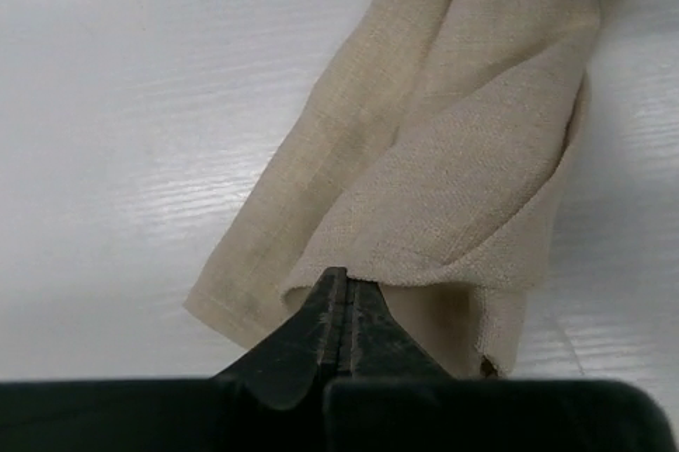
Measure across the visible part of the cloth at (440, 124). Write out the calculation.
True size ≈ 9.4 cm
Edge pixels: (317, 82), (568, 168)
Size in the image = √((568 - 317)² + (168 - 82)²) = 265 px
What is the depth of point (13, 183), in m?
0.219
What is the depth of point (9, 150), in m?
0.219
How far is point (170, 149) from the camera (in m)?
0.215
